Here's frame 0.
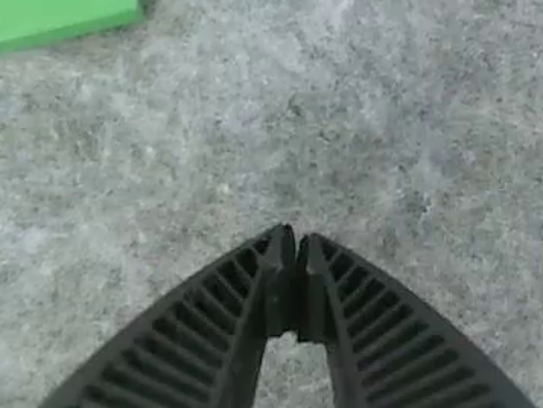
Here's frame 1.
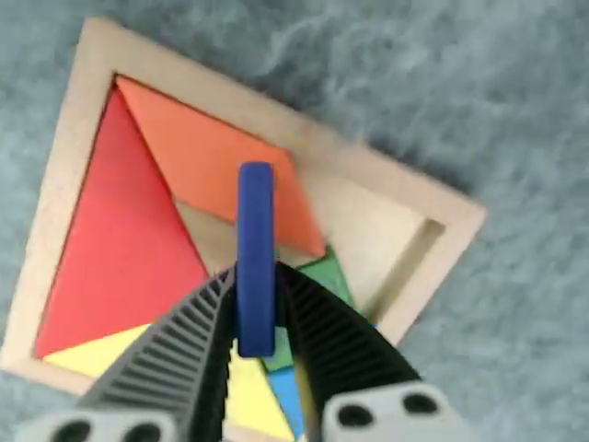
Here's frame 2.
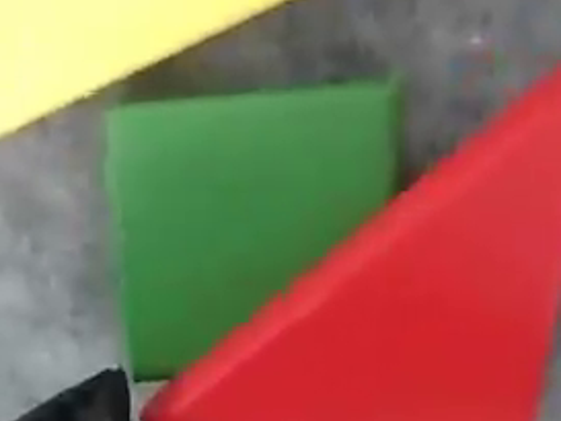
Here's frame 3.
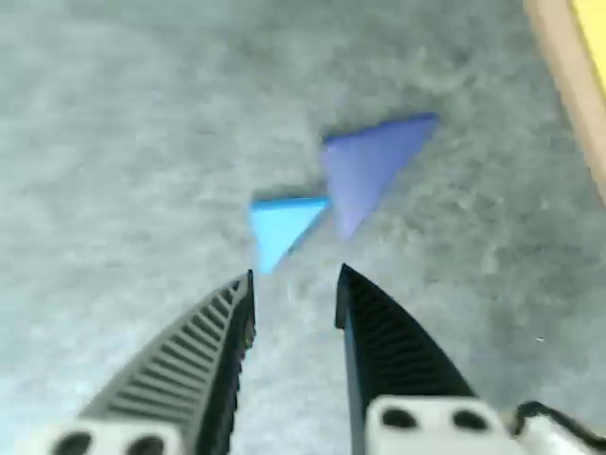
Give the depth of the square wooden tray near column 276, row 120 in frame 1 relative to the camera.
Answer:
approx. 10.3 centimetres
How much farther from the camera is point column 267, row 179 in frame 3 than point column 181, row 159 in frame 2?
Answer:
5.9 centimetres
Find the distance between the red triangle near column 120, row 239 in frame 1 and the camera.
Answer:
approx. 11.7 centimetres
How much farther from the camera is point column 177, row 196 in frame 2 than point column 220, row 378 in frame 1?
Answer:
2.3 centimetres
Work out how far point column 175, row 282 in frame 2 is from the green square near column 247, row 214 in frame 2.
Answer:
approx. 1.3 centimetres
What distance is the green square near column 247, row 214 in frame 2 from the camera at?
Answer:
approx. 11.7 centimetres
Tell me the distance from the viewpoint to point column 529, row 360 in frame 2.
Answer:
approx. 11.1 centimetres
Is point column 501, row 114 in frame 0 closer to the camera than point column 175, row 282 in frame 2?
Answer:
no
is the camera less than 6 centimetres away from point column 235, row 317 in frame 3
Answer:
no
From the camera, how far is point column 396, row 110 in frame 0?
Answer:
approx. 15.1 centimetres
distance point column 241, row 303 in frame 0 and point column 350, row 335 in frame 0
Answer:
approx. 1.9 centimetres
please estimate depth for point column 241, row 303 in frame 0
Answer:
approx. 11.3 centimetres
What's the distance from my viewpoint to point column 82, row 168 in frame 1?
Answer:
approx. 10.8 centimetres
